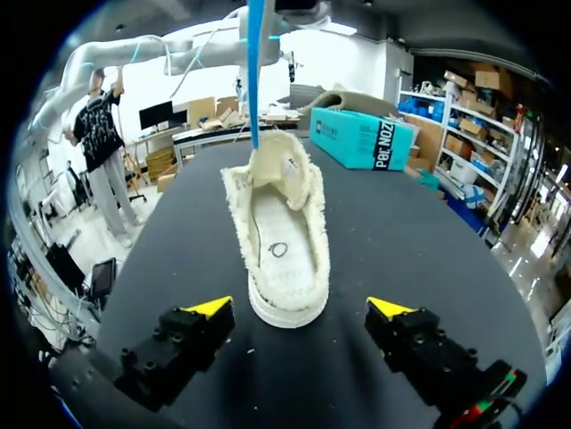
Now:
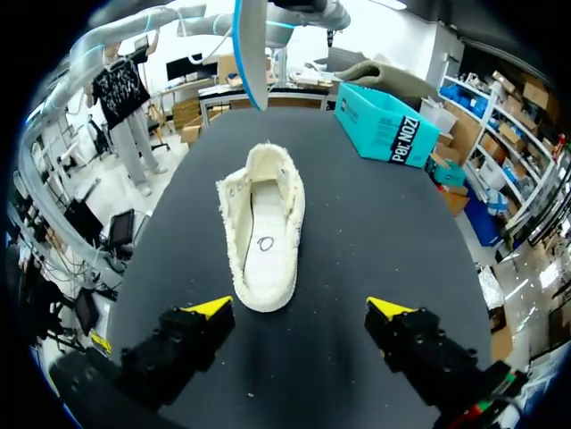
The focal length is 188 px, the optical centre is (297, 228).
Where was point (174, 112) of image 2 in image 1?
[148, 163]
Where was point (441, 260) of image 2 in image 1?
[452, 239]
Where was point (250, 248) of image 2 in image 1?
[261, 256]
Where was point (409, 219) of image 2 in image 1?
[410, 210]
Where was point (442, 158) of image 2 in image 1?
[413, 169]
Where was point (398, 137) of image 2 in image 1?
[378, 142]
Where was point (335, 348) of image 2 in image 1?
hidden
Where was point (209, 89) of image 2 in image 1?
[183, 134]
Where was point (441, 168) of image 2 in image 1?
[414, 178]
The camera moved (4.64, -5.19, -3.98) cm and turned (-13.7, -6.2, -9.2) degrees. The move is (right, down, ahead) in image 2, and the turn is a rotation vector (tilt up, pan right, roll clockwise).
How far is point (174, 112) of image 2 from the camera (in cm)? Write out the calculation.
In image 1: (148, 163)
Lens distortion: too large to triangulate
Depth by eye ≈ 192.0 cm
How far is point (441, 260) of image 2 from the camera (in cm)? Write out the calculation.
In image 1: (452, 239)
Lens distortion: too large to triangulate
Depth by eye ≈ 27.9 cm
